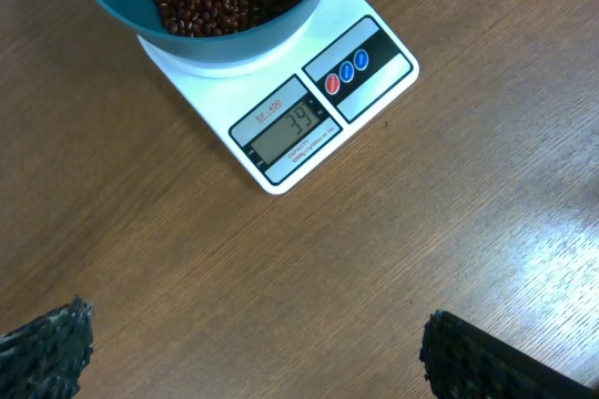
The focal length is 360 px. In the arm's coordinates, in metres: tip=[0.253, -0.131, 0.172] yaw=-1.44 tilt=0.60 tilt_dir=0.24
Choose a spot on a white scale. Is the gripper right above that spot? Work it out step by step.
White scale: pixel (283, 103)
Spot straight below the gripper: (280, 278)
Offset right in the picture ~ 0.002 m
Offset up in the picture ~ 0.130 m
Picture right, in the arm's axes = (cos(yaw), sin(yaw)) = (cos(-1.44), sin(-1.44)) = (0.130, -0.991)
Picture up, in the arm's axes = (-sin(yaw), cos(yaw)) = (0.991, 0.130)
Move = offset right * picture right + offset up * picture up = 0.002 * (0.130, -0.991) + 0.130 * (0.991, 0.130) = (0.129, 0.015) m
New position = tip + move = (0.253, -0.131) + (0.129, 0.015) = (0.382, -0.116) m
Length of the move = sqrt(0.129**2 + 0.015**2) = 0.130 m
Lined up (within 0.02 m)? 0.130 >= 0.02, so no
